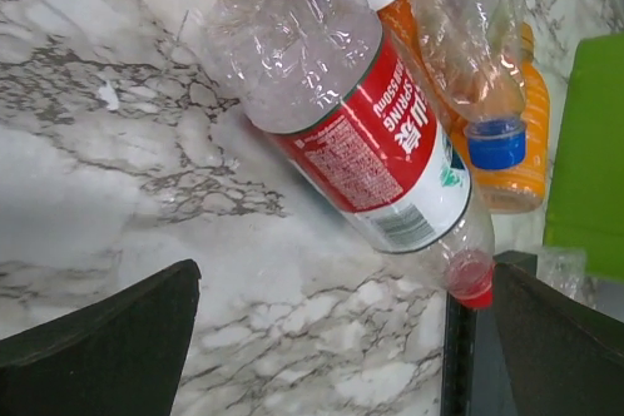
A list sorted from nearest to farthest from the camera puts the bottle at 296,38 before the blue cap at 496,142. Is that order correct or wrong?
correct
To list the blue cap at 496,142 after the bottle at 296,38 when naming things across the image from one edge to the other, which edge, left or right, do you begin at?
left
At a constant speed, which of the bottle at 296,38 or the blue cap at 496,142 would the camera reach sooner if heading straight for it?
the bottle
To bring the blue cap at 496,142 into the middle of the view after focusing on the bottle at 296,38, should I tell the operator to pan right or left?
right
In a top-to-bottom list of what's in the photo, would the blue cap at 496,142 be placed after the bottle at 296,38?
yes
